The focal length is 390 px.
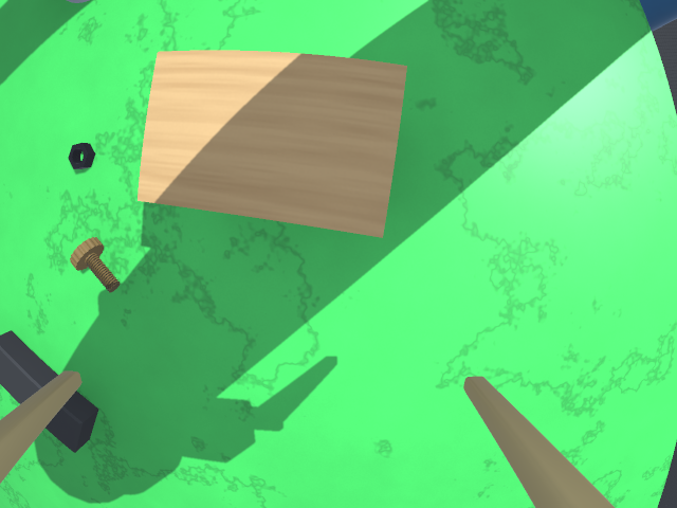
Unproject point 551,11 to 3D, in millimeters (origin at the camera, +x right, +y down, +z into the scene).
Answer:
(102, -112, 139)

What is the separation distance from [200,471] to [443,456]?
0.14 metres

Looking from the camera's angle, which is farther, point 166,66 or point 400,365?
point 400,365

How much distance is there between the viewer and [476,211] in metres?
0.16

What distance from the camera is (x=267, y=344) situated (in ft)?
0.58

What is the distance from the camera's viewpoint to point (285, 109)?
0.312 feet

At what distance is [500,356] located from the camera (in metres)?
0.17

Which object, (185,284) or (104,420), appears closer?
(185,284)

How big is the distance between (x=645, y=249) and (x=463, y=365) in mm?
112

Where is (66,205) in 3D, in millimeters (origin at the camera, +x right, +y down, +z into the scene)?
(-148, -27, 175)

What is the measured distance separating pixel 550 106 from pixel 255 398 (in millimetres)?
197

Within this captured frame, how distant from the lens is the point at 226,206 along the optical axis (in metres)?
0.10

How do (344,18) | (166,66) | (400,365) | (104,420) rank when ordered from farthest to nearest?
(104,420)
(400,365)
(344,18)
(166,66)

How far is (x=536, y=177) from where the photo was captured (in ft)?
0.51

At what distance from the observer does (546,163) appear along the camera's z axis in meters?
0.15

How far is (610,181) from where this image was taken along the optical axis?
0.15 metres
